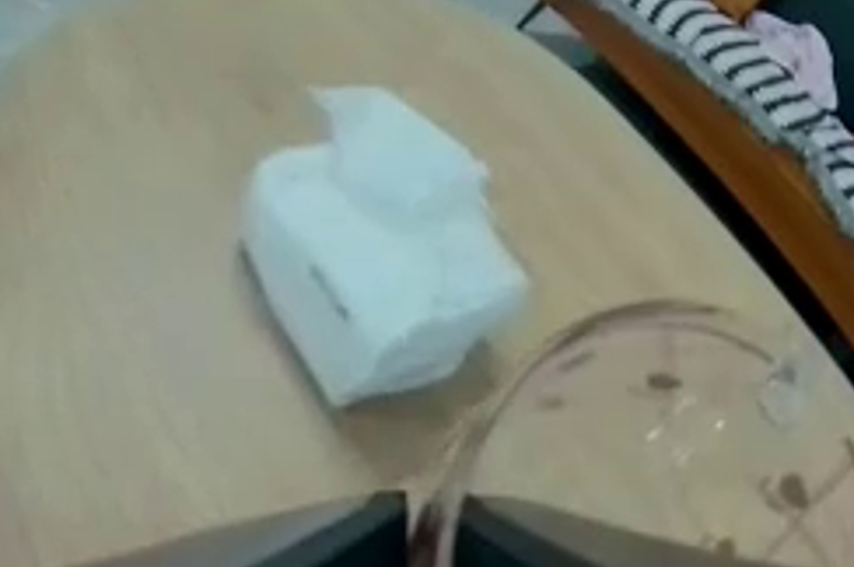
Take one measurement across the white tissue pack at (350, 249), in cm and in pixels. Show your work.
True size: about 10.4 cm
Edge pixels: (263, 289), (483, 189)
Size in the image = sqrt((483 - 263)^2 + (289 - 189)^2) = 242 px
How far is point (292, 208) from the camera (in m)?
0.206
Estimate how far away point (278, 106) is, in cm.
30.9
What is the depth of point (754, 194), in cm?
109.9
